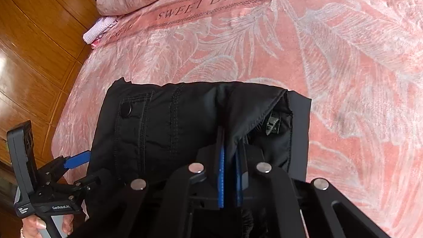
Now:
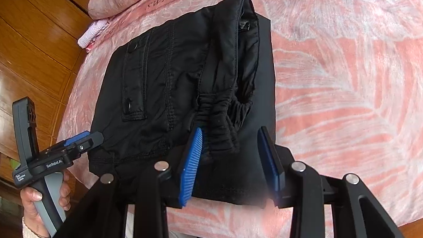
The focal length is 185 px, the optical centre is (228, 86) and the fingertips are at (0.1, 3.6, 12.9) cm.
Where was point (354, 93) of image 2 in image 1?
[379, 211]
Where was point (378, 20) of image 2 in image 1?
out of view
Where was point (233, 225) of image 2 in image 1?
out of view
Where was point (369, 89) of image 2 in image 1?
[394, 208]
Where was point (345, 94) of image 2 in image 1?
[371, 212]
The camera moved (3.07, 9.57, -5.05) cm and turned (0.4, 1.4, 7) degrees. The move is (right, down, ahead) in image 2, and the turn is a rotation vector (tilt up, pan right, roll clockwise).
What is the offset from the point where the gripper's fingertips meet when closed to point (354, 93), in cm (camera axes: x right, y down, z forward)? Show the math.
Same point in image 1: (379, 211)
Lens distortion: too large to triangulate
Estimated depth ≈ 15.0 cm
Right of the camera ≈ 12.2 cm
Down from the camera ≈ 0.6 cm
From the fingertips = (right, down, depth) − fingertips = (12.2, 0.6, 15.0) − (0.1, 3.6, 12.9) = (12.1, -3.0, 2.1) cm
Would the fingertips close on that exact spot? no
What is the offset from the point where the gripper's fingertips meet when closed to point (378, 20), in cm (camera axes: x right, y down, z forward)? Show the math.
Same point in image 1: out of view, so can't triangulate
Estimated depth ≈ 16.8 cm
Right of the camera ≈ 19.2 cm
Down from the camera ≈ -8.5 cm
From the fingertips = (right, down, depth) − fingertips = (19.2, -8.5, 16.8) − (0.1, 3.6, 12.9) = (19.1, -12.1, 3.9) cm
Would the fingertips close on that exact spot? no
